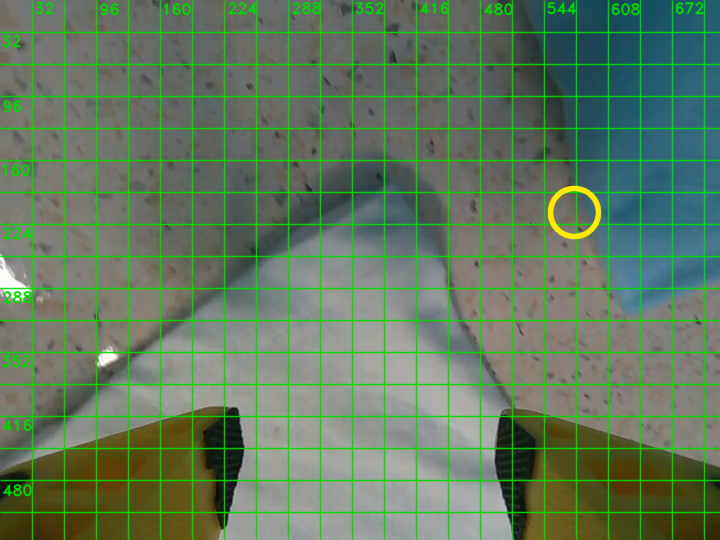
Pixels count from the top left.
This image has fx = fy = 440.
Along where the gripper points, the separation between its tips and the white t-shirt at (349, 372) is 3.5 centimeters.
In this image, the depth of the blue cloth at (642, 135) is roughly 10.5 centimeters.
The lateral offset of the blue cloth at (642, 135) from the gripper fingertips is 6.7 centimeters right.
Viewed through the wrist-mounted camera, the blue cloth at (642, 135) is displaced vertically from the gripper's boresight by 5.4 centimeters up.
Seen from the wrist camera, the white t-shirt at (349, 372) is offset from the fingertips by 0.5 centimeters left.
